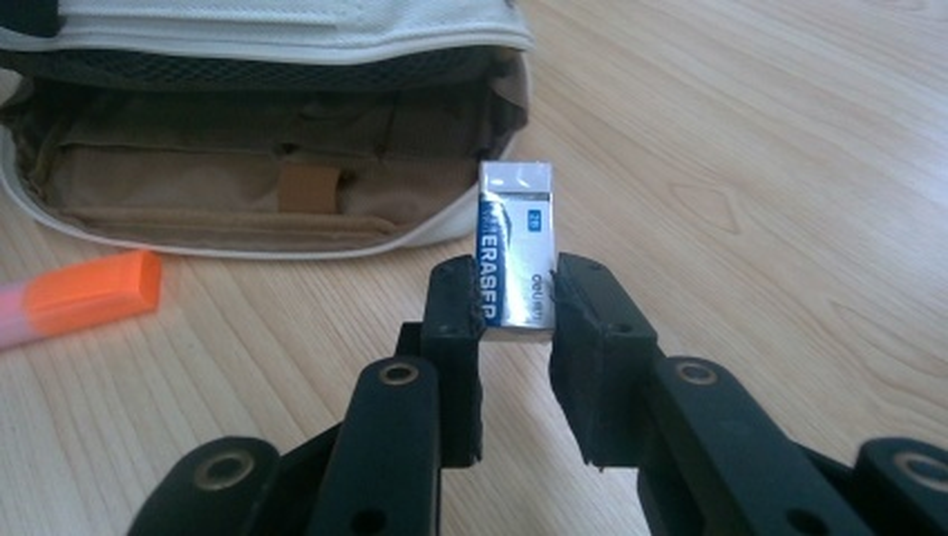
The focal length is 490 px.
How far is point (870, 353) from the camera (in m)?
0.15
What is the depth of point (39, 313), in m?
0.17
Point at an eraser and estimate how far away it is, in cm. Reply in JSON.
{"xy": [517, 253], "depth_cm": 9.5}
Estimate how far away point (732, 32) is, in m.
0.23
